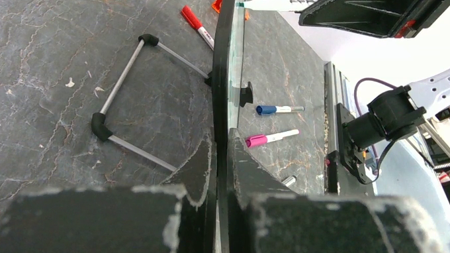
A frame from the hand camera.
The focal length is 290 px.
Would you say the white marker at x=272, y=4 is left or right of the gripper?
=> Right, as far as I can tell.
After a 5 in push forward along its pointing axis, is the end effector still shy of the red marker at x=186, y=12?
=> yes
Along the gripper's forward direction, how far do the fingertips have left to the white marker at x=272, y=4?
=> Approx. 12.0 cm.
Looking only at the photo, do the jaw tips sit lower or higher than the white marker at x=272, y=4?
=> In the photo, the jaw tips appear lower than the white marker at x=272, y=4.
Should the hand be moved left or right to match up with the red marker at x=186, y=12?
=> From what I can see, left.
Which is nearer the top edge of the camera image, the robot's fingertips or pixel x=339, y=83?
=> Pixel x=339, y=83 is nearer the top of the camera image than the robot's fingertips.
